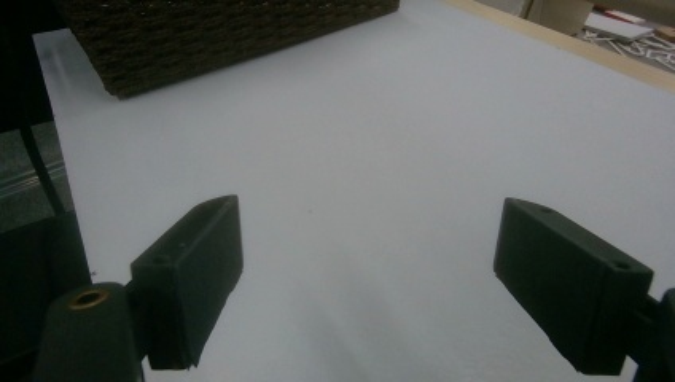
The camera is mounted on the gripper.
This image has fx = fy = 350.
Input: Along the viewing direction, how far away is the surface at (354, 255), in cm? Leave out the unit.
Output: 21.4
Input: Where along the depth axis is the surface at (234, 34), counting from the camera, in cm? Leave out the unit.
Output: 35.6
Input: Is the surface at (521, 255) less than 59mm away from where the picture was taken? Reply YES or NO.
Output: NO
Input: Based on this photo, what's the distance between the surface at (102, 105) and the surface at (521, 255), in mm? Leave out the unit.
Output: 371
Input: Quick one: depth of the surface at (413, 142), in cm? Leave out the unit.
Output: 28.6
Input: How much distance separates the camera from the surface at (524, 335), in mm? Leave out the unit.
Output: 181
